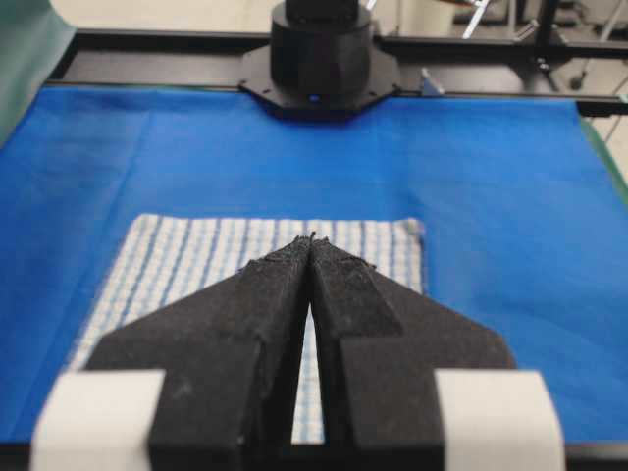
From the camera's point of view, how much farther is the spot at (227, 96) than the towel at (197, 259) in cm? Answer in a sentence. The spot at (227, 96) sits 18.4cm further back.
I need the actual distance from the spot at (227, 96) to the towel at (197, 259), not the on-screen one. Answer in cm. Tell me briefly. roughly 26.0cm
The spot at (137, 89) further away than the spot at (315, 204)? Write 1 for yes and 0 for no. 1
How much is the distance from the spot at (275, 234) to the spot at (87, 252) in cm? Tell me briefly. About 16.6cm, straight-line.
